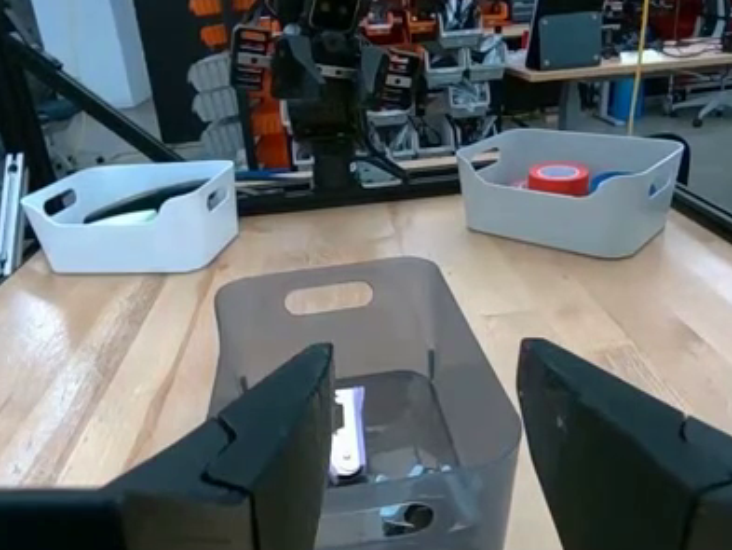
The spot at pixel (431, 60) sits 236 centimetres from the camera.
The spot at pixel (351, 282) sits 39 centimetres from the camera.
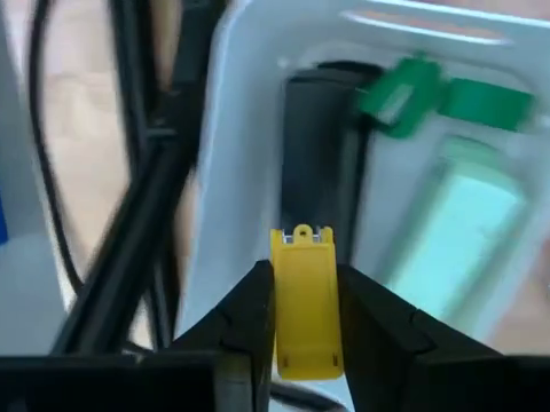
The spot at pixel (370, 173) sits 21 centimetres from the camera.
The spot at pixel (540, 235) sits 20 centimetres from the camera.
